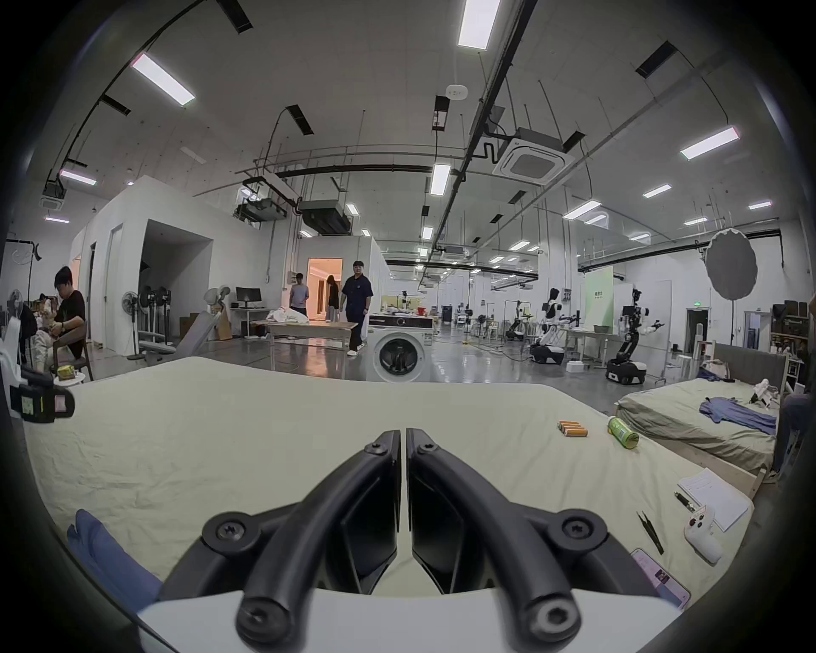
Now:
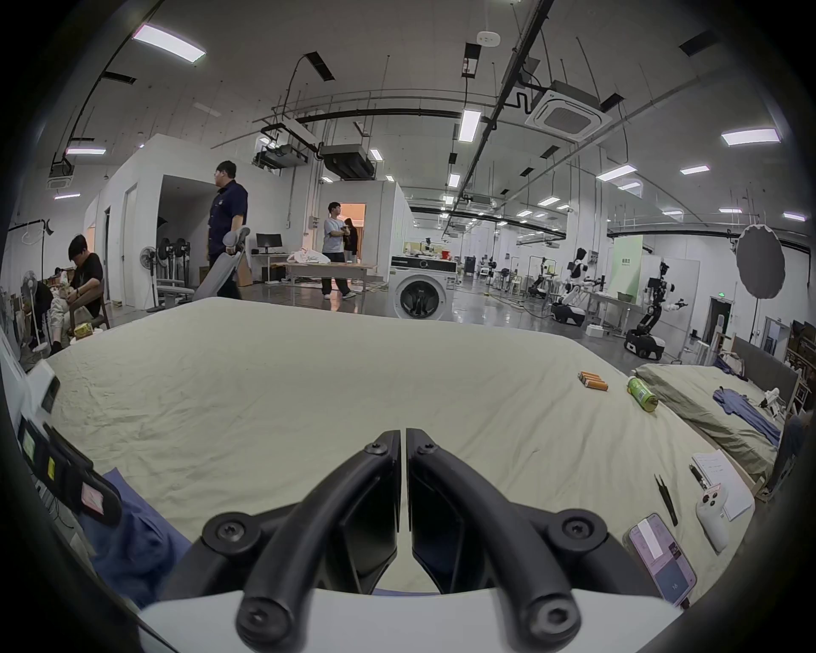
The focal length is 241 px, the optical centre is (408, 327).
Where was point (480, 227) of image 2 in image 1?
[455, 276]
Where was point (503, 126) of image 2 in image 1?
[472, 176]
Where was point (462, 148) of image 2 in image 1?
[434, 201]
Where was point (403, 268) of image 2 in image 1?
[381, 327]
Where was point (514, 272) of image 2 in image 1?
[490, 318]
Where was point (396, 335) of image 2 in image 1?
[377, 402]
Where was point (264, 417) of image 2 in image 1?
[256, 493]
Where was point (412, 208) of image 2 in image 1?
[388, 261]
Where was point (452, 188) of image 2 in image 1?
[426, 240]
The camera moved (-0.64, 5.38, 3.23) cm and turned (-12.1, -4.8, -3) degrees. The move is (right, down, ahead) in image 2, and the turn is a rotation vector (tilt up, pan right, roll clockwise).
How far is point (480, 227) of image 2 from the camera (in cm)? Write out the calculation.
Same point in image 1: (455, 276)
Lens distortion: small
Without the rotation = (455, 276) rotated by (12.1, 4.8, 3) degrees = (485, 221)
Disparity in y = 221 - 227 = -6 px, too small to triangulate
Depth by eye: about 732.3 cm
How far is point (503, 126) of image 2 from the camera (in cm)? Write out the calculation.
Same point in image 1: (472, 176)
Lens distortion: too large to triangulate
Depth by eye: about 499.7 cm
